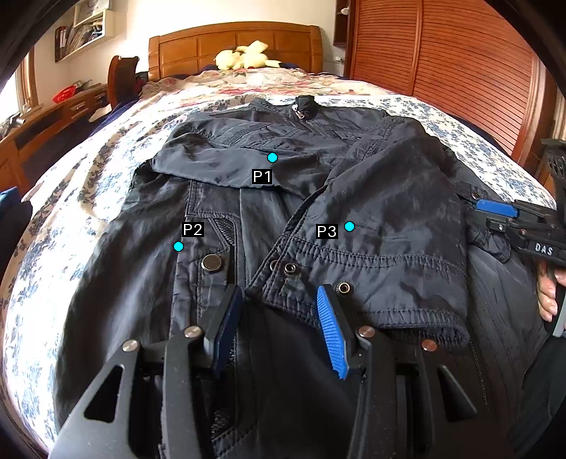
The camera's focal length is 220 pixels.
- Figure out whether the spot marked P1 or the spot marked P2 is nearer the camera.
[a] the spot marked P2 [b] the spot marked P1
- a
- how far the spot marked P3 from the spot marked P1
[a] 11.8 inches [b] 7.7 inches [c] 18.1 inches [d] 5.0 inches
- d
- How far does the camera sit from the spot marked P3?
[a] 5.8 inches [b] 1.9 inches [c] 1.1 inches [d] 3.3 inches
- a
